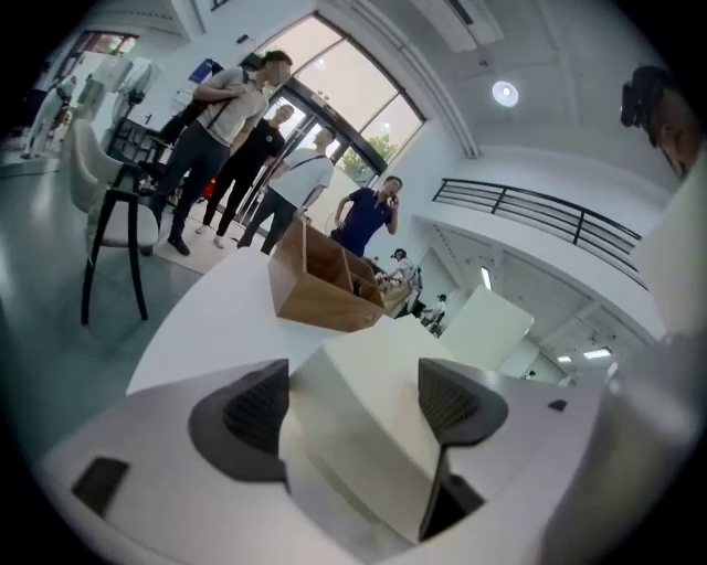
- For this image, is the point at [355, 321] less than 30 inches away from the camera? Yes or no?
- Yes
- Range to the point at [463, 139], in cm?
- 289.5 centimetres
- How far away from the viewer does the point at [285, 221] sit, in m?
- 1.660 metres
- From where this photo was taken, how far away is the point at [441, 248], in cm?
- 457.6 centimetres
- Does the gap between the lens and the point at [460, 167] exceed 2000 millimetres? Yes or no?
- Yes
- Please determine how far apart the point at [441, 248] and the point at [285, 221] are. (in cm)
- 443.8 centimetres
